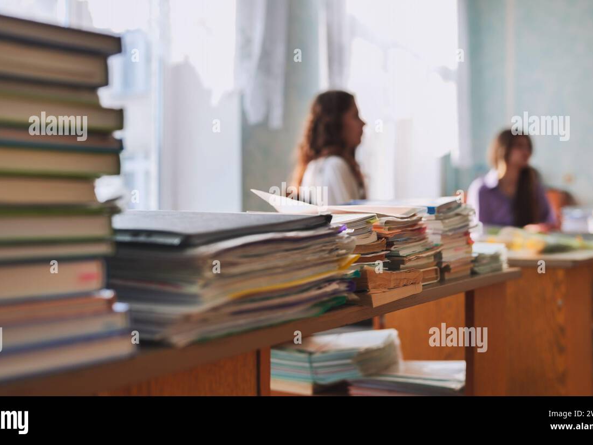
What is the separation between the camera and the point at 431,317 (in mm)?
1977

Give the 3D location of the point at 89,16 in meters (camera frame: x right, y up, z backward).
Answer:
(-0.75, 0.75, -2.37)

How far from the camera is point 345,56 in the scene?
12.8ft

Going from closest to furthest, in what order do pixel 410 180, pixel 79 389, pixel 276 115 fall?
pixel 79 389
pixel 276 115
pixel 410 180

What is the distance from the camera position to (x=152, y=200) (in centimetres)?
318

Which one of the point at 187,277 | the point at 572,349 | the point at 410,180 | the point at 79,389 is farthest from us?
the point at 410,180

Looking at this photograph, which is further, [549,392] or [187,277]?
[549,392]

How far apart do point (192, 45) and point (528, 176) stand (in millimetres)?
2124

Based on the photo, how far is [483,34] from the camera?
5761 millimetres

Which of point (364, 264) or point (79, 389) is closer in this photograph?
point (79, 389)

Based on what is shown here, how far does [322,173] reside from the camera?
2.69 metres

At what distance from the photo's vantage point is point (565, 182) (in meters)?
5.31

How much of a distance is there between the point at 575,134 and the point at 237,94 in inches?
129

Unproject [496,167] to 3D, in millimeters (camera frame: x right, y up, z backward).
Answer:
(1190, 329, -3864)

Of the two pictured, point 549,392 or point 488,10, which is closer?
point 549,392

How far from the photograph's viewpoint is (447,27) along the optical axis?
16.3 feet

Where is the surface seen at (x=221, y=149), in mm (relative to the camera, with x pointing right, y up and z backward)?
(-377, 367, -3280)

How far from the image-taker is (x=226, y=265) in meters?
0.65

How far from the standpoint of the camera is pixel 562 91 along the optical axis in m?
5.36

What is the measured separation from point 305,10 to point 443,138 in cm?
175

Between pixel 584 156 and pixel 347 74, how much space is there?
2428mm

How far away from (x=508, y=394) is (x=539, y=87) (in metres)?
3.89

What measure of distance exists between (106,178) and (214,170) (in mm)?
550
